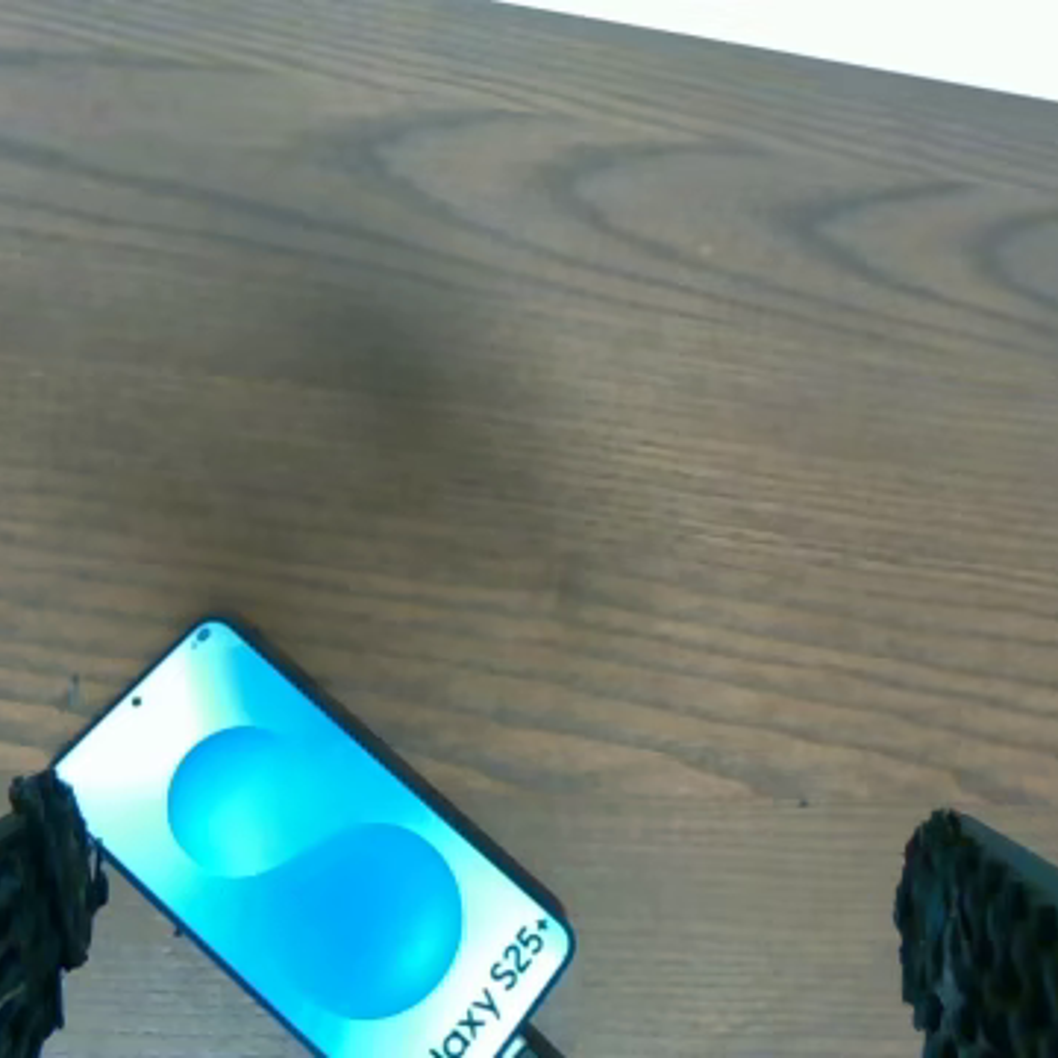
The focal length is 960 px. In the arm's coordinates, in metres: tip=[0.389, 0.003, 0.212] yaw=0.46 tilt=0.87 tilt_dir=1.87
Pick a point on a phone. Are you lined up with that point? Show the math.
Phone: pixel (351, 897)
Going straight down, the gripper lands at: (359, 905)
Gap right in the image ≈ -0.002 m
Gap up in the image ≈ 0.002 m
Image right, in the arm's axes = (cos(yaw), sin(yaw)) = (cos(0.46), sin(0.46)) = (0.896, 0.444)
Image up, in the arm's axes = (-sin(yaw), cos(yaw)) = (-0.444, 0.896)
Move = gap right * image right + gap up * image up = -0.002 * (0.896, 0.444) + 0.002 * (-0.444, 0.896) = (-0.003, 0.001) m
New position = tip + move = (0.389, 0.003) + (-0.003, 0.001) = (0.386, 0.004) m
Distance to move = sqrt((-0.003)^2 + 0.001^2) = 0.003 m
Lined up (within 0.02 m)? 0.003 < 0.02, so yes
